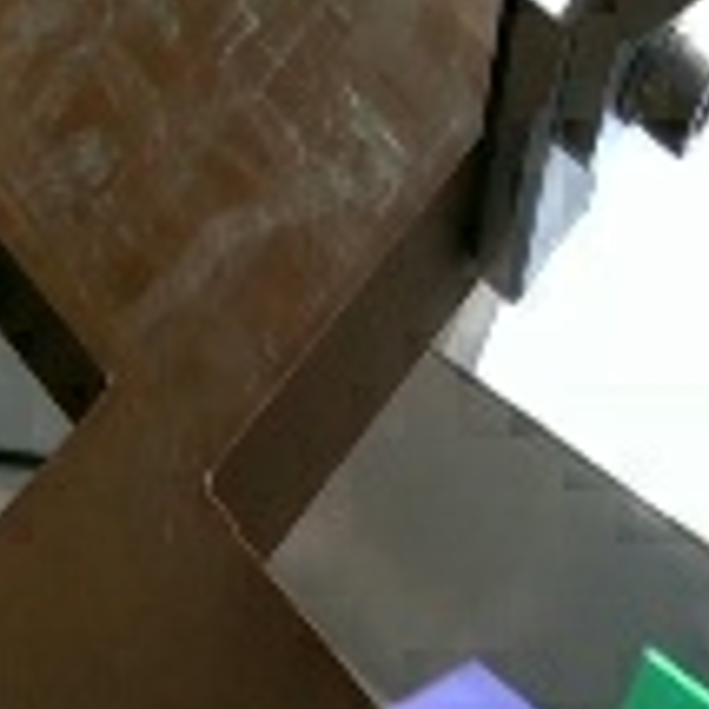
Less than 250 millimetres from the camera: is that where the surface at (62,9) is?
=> yes
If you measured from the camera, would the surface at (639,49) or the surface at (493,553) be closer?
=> the surface at (639,49)
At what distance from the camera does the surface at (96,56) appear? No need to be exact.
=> 116 millimetres
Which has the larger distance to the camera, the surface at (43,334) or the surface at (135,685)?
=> the surface at (43,334)
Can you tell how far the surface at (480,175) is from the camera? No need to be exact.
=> 117 millimetres
